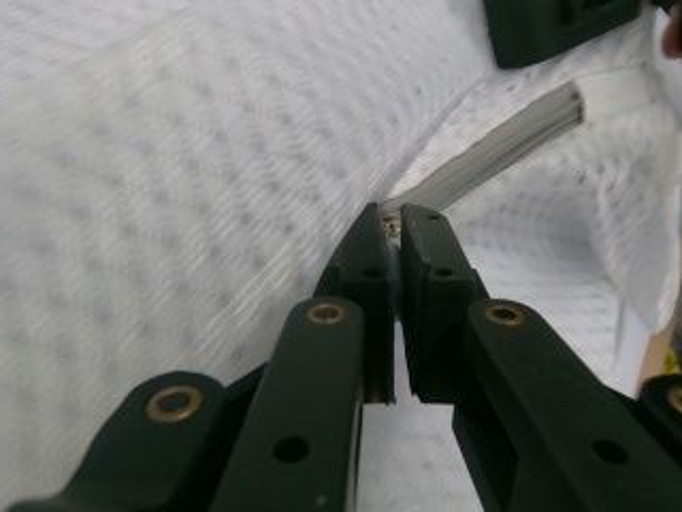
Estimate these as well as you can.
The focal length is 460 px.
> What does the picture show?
A dark gripper with its jaws nearly closed is at a grey strip on white, mesh-like fabric.
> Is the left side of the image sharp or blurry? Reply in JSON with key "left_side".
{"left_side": "blurry"}
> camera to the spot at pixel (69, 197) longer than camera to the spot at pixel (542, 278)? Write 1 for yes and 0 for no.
0
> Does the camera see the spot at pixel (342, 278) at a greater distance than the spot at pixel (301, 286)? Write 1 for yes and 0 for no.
0
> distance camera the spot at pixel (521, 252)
Approximately 14.5 cm
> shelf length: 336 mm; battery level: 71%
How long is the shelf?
The shelf is 336 mm long.
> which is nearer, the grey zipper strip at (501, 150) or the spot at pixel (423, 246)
The spot at pixel (423, 246)
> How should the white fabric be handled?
Grip it gently and pull slowly so the mesh doesn't snag or tear.
